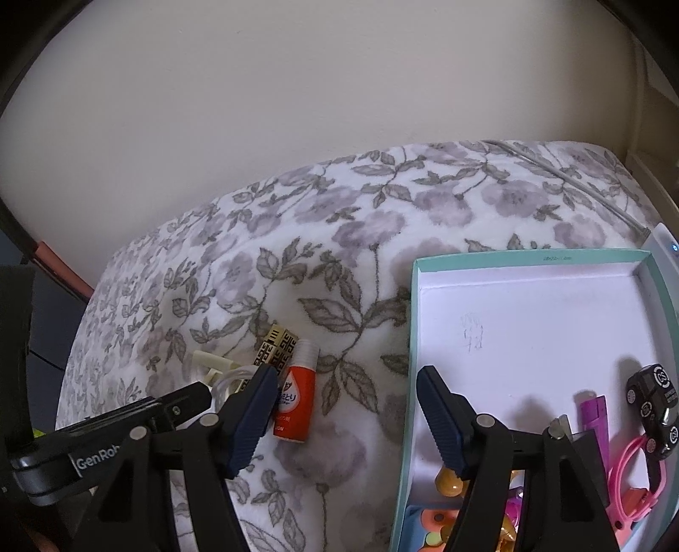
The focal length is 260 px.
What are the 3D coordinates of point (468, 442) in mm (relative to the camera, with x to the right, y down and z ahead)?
(36, 42, 62)

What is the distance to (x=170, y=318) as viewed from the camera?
284mm

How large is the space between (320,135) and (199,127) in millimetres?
207

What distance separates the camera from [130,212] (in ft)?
1.555

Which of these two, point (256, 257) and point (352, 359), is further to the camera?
point (256, 257)

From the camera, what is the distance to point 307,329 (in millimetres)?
207

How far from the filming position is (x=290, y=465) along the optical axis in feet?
0.506

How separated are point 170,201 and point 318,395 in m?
0.522

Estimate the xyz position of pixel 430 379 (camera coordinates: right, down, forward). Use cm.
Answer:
(3.3, 3.1, 9.3)

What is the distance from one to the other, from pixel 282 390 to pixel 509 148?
0.365 metres

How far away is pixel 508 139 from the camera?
264 mm

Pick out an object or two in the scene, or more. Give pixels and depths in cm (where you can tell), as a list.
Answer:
- red-and-white tube [295, 397]: 16.2 cm
- teal tray [412, 323]: 15.0 cm
- black toy car [652, 395]
- purple lighter [592, 418]
- grey cable [573, 178]
- blue light [675, 248]

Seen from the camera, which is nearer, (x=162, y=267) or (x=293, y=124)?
(x=293, y=124)

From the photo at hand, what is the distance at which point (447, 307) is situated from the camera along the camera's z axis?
0.174 m

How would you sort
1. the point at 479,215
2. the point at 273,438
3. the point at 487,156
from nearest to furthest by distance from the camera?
the point at 273,438 < the point at 479,215 < the point at 487,156

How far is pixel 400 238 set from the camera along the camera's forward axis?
22.2cm

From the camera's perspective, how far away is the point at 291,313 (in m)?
0.220

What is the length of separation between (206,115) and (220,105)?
3.4 centimetres
